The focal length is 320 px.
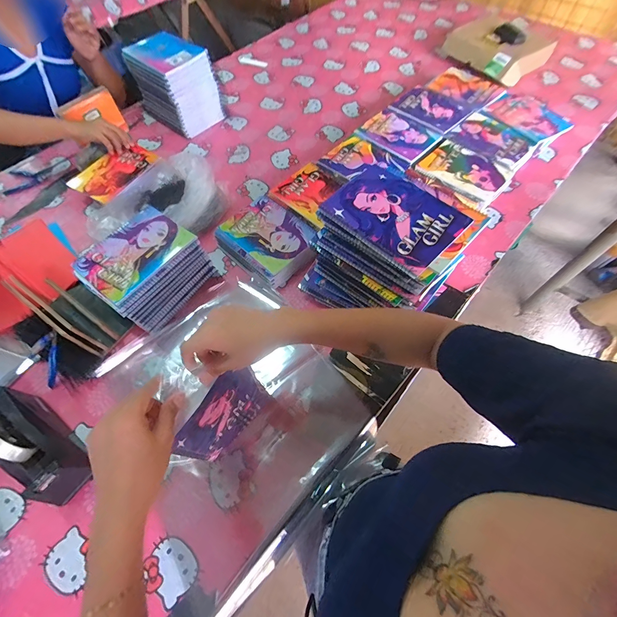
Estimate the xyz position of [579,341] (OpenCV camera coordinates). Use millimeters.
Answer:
(1456, 177, 1704)

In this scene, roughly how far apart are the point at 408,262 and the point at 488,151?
672 millimetres

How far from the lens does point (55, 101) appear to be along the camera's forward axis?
39.92 inches

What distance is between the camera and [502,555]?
195 mm

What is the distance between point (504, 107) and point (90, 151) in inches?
50.17

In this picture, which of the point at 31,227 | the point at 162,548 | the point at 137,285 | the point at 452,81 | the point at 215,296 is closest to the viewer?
the point at 162,548

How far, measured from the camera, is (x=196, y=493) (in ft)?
1.730

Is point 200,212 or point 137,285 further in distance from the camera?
point 200,212

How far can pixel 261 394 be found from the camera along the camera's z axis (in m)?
0.610

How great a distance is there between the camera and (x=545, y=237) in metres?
2.036

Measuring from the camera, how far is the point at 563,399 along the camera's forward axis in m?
0.276

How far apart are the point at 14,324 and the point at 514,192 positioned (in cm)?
124.7

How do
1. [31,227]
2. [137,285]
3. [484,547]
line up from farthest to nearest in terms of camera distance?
[31,227]
[137,285]
[484,547]

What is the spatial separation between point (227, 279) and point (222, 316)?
0.396 meters

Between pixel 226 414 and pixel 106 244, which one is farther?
pixel 106 244

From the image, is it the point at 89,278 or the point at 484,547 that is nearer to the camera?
the point at 484,547

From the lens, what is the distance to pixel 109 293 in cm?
58.6

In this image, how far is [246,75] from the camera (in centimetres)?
117.7

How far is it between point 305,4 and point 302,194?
2.031m

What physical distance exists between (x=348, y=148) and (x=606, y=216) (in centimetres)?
184.2

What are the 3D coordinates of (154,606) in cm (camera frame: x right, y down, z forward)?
(-22.3, 43.2, 46.0)

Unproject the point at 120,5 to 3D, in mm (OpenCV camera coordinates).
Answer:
(-1002, -1611, 1690)

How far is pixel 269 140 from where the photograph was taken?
99.5 centimetres
